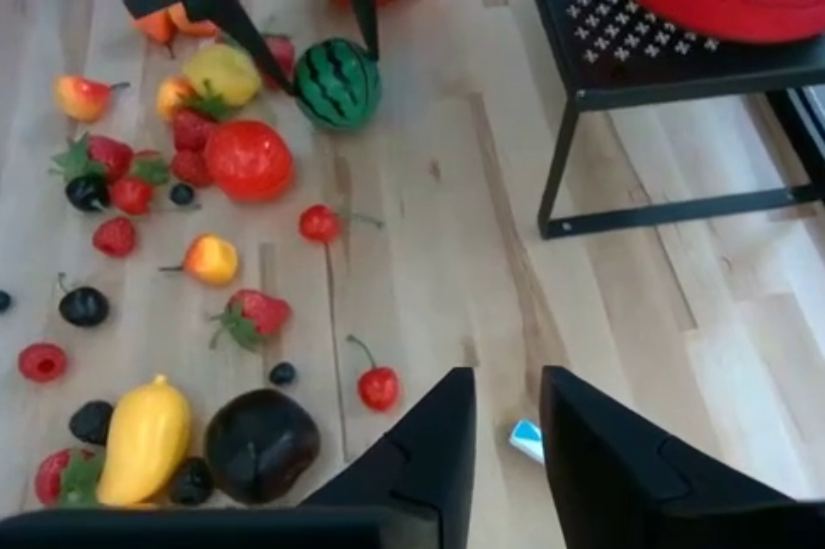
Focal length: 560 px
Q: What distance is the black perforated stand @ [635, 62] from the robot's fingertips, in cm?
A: 22.0 cm
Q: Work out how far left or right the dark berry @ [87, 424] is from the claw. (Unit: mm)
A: Left 217 mm
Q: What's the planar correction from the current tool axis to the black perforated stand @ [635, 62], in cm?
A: Right 7.2 cm / up 7.2 cm
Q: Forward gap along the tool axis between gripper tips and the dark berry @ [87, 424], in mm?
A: 163 mm
